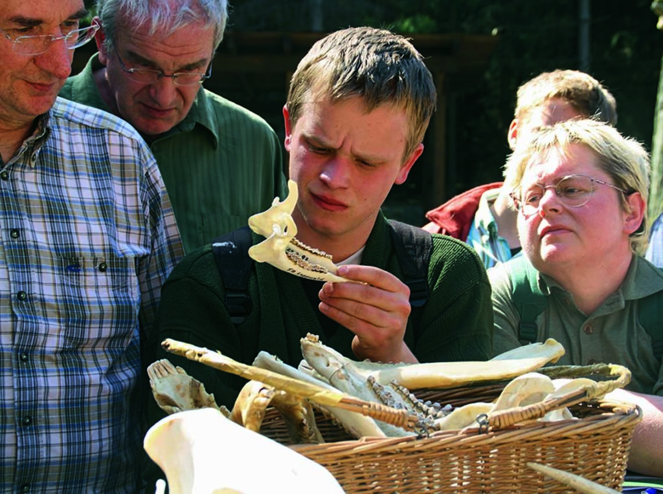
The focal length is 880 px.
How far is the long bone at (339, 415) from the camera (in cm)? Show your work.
Edge pixels: (259, 352), (380, 437)
Actual span ≈ 30.0 cm
Apparent span = √((380 − 259)² + (437 − 352)²) = 148 px
Depth = focal length × actual span / apparent span = 880 × 30.0 / 148 = 178.4 cm
